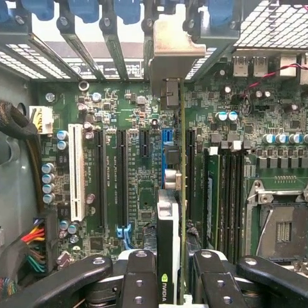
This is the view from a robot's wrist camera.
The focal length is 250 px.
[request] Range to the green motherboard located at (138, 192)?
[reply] 23.7 cm.
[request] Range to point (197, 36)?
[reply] 12.5 cm.
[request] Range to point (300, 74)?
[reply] 20.6 cm.
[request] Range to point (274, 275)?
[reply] 8.8 cm.
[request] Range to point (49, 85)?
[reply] 22.7 cm.
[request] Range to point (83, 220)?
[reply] 23.7 cm.
